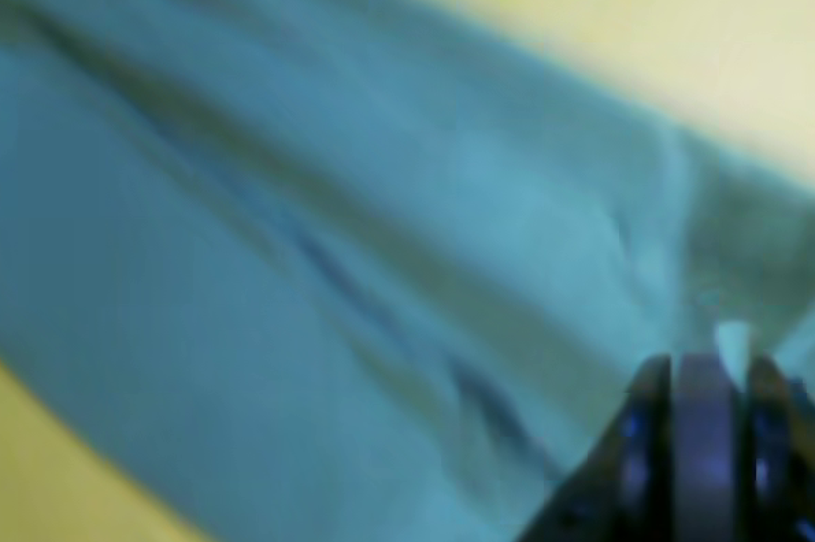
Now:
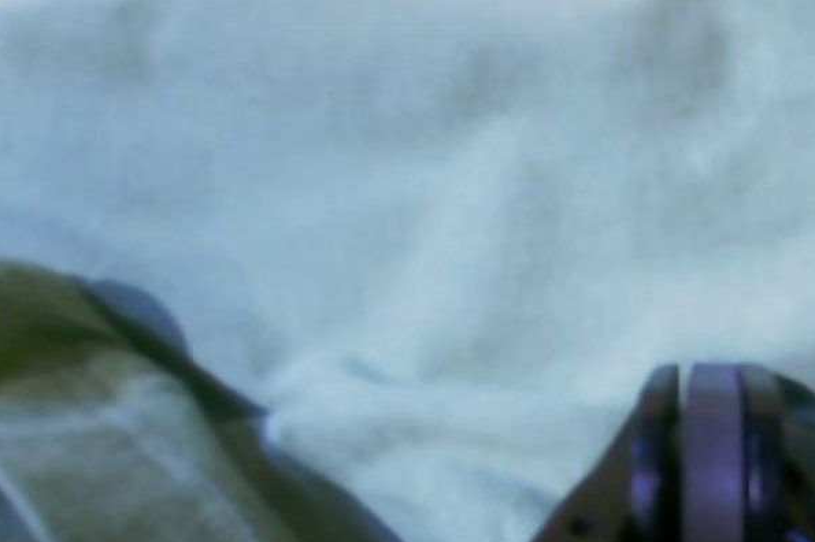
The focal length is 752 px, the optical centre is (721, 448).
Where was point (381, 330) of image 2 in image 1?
hidden
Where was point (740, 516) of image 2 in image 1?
moved
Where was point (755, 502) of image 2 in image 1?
moved
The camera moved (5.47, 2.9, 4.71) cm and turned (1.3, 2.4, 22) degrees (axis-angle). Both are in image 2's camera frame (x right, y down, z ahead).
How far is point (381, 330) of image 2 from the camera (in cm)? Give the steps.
In image 1: hidden, so can't triangulate
Estimated depth ≈ 13.2 cm
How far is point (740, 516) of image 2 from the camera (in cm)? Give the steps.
In image 1: it moved, so can't triangulate
Estimated depth ≈ 8.9 cm
